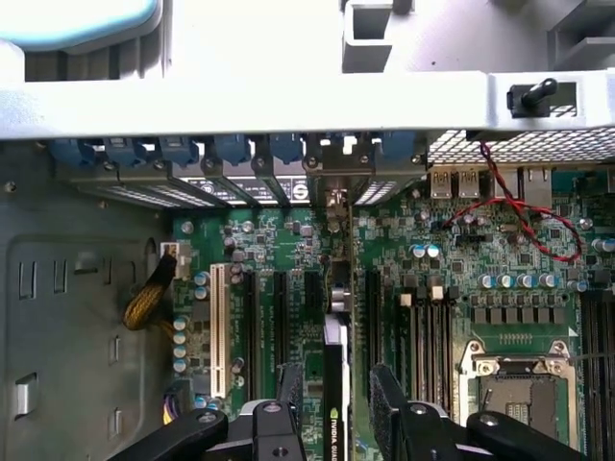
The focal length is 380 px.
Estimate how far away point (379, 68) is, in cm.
26.4
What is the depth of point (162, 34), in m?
0.284
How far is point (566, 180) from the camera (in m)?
0.247
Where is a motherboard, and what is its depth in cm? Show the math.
Position in the image: (475, 317)
Edges: (174, 329), (603, 310)
Size in the image = √((603 - 174)² + (329 - 310)²) = 429 px
Physical size ≈ 28.4 cm
Distance = focal length · physical size / size in the image = 380 · 28.4 / 429 = 25.2 cm
